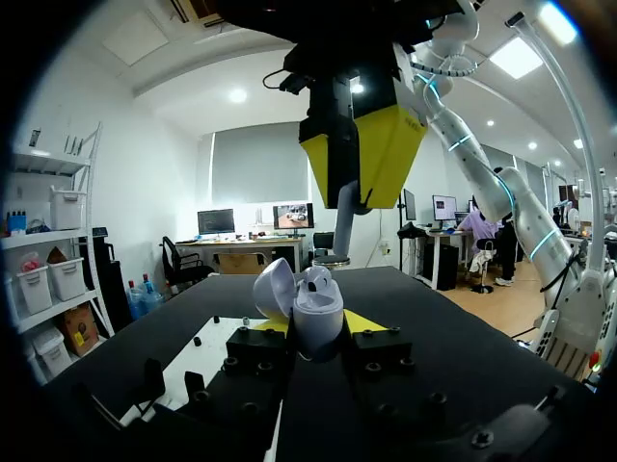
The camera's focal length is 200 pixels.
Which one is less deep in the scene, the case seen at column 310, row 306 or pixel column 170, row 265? the case seen at column 310, row 306
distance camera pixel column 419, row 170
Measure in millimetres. around 2679 millimetres
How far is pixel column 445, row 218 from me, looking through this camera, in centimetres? around 233.4 centimetres
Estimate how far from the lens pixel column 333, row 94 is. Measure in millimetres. around 90 millimetres
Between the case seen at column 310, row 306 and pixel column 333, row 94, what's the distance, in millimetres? around 109 millimetres
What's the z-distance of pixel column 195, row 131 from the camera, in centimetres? around 249.3 centimetres
